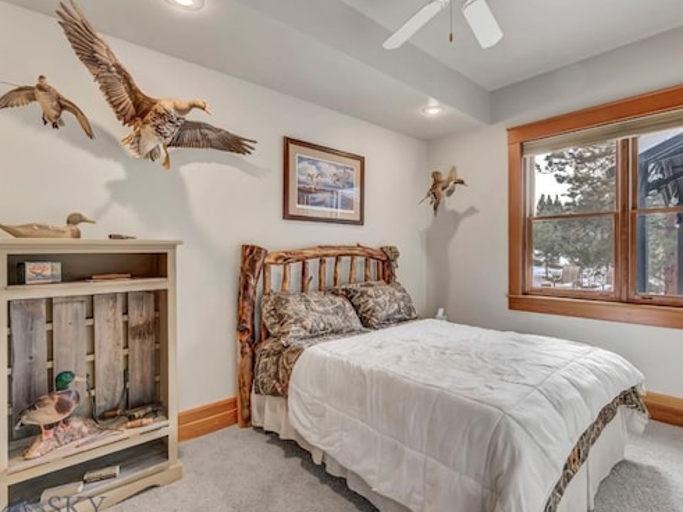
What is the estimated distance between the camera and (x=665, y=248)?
254 cm

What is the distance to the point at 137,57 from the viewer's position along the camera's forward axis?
95.0 inches

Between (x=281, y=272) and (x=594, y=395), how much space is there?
222cm

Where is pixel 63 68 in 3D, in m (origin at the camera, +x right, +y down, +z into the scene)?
(-1.50, -1.03, 2.19)

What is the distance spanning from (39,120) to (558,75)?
365 cm

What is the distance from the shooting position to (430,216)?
411 cm

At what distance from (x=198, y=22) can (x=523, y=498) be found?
2.70 metres

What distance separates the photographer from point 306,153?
124 inches

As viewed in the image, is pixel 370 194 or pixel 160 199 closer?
pixel 160 199

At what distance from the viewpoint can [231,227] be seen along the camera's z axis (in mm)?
2788

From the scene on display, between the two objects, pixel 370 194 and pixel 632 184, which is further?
pixel 370 194

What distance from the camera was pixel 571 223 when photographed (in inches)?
120

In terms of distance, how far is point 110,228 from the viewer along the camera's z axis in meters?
2.35

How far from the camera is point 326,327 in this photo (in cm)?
271

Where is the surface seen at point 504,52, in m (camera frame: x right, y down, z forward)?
(1.31, -1.63, 2.78)

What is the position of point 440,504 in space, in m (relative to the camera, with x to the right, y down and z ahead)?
(0.39, 0.96, 1.41)

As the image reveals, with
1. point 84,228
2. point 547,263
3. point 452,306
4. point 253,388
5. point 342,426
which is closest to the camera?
point 342,426

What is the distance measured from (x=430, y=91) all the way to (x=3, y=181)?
8.99ft

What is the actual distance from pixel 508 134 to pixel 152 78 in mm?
2940

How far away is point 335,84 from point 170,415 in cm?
244

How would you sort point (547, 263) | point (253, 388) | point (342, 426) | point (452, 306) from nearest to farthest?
point (342, 426)
point (253, 388)
point (547, 263)
point (452, 306)

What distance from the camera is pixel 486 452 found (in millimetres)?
1305
